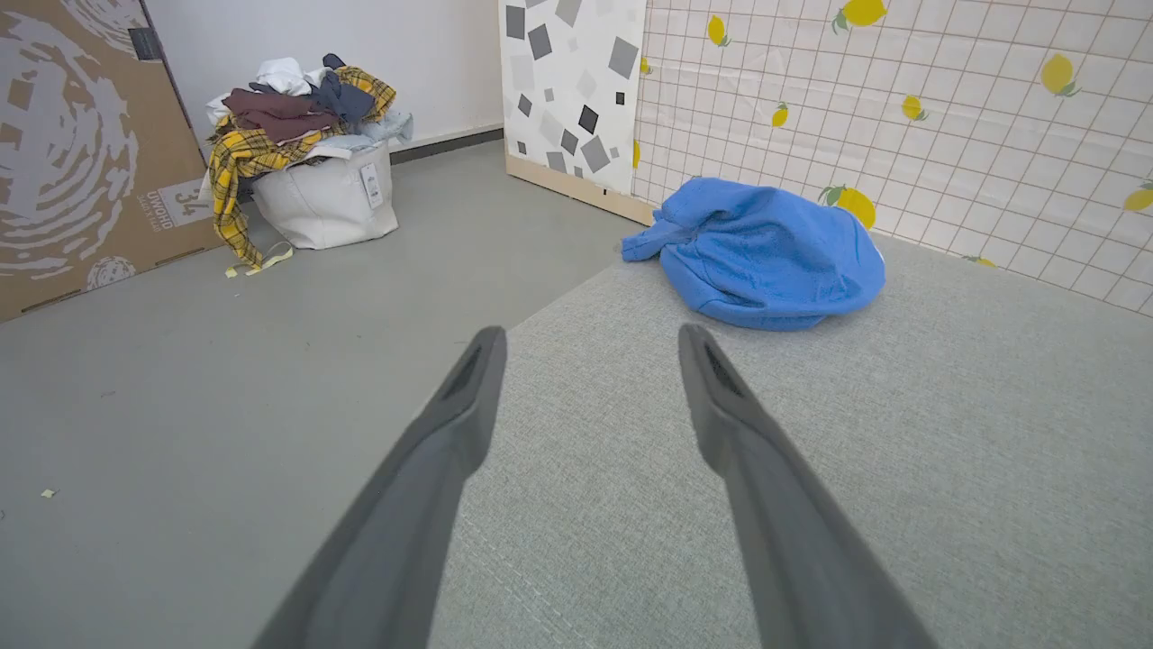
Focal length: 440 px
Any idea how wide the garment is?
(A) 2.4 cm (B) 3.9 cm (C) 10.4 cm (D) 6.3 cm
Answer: C
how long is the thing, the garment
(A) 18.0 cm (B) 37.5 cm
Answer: A
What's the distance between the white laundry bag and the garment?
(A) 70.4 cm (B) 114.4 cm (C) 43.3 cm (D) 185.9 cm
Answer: B
